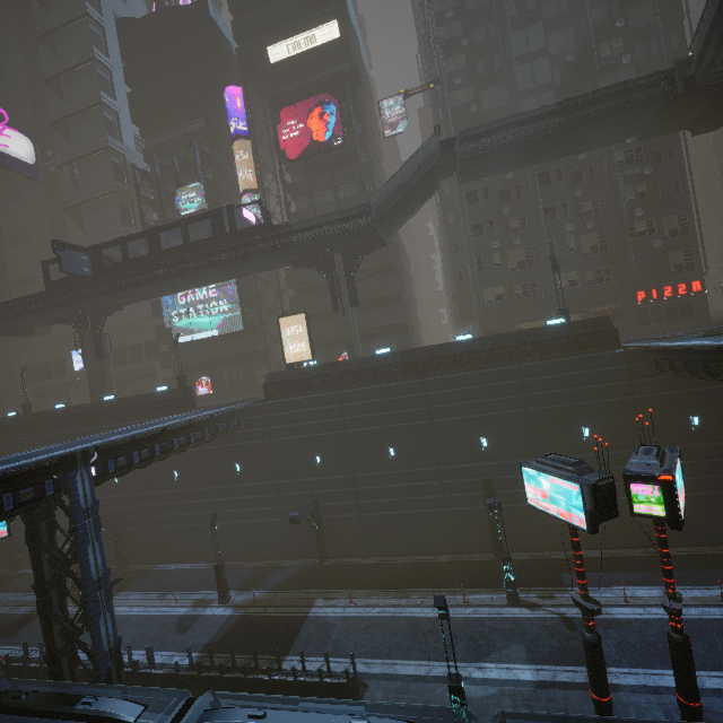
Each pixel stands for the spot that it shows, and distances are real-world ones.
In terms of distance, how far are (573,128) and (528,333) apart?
43.6 feet

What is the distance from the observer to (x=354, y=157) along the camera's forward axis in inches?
1348

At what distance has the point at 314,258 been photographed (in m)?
29.6

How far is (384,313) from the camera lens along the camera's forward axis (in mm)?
35500

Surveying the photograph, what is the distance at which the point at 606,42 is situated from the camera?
97.5ft

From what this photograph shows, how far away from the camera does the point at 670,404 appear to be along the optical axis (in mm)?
20984

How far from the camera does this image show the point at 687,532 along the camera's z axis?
2119 cm

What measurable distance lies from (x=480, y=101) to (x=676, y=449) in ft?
114

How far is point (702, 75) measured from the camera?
20.1 metres

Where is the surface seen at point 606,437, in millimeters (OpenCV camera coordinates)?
(14884, 4641, 22000)

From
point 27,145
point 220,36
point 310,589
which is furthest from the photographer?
point 27,145

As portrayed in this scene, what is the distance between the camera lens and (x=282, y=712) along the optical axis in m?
9.30

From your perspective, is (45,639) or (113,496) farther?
(113,496)

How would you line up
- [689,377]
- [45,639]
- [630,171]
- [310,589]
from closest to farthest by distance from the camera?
[45,639] < [689,377] < [310,589] < [630,171]

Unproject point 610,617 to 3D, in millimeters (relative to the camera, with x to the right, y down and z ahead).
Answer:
(11693, 12011, 16969)

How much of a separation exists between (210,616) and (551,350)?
26702 mm

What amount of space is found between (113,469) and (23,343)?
52.8 m

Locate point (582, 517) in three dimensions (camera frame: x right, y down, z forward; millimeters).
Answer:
(6358, 4504, 10406)

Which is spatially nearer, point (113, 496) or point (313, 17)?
point (113, 496)

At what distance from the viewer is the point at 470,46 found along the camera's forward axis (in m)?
32.0

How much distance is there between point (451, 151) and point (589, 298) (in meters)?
17.8

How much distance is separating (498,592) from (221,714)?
615 inches

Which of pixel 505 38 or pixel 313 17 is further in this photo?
pixel 313 17
